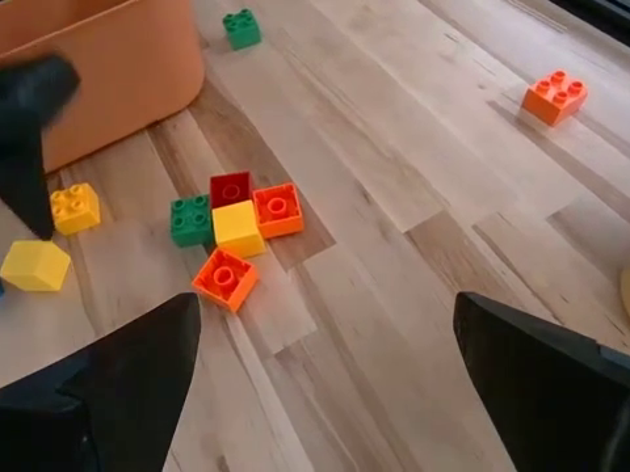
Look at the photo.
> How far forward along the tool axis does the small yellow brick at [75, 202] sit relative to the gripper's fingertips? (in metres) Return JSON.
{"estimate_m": 0.230}
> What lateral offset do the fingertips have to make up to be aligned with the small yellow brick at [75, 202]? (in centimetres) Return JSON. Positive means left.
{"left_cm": 18.4}
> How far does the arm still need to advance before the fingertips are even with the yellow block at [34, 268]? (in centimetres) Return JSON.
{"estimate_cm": 17.8}
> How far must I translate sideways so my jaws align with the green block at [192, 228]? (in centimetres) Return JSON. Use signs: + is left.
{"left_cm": 8.5}
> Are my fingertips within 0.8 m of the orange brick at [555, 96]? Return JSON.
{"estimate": true}
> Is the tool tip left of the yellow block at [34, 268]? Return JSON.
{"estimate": false}
